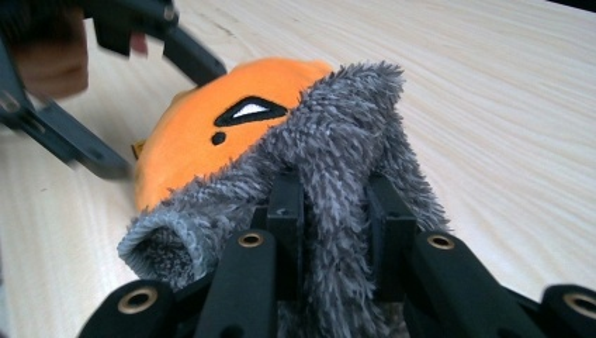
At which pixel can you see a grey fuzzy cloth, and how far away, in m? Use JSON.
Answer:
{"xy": [331, 141], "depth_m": 0.087}

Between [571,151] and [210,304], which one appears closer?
[210,304]

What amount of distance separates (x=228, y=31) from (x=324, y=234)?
372 millimetres

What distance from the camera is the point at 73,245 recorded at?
197mm

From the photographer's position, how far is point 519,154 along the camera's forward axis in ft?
0.731

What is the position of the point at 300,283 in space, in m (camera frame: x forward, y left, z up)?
(0.076, -0.001, -0.028)

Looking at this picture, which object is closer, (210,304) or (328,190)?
(210,304)

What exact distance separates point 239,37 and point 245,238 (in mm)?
356

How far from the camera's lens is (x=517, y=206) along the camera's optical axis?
19.5 centimetres

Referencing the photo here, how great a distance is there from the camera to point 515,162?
0.218m

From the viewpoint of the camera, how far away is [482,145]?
23.1 centimetres

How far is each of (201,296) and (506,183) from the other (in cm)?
21.7

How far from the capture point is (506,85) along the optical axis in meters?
0.277

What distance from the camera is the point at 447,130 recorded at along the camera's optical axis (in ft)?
0.802

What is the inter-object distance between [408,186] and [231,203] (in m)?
0.058

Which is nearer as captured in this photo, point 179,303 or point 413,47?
point 179,303

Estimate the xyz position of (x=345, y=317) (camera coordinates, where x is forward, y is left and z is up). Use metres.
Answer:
(0.072, -0.011, -0.035)

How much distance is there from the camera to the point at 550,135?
23.3 centimetres
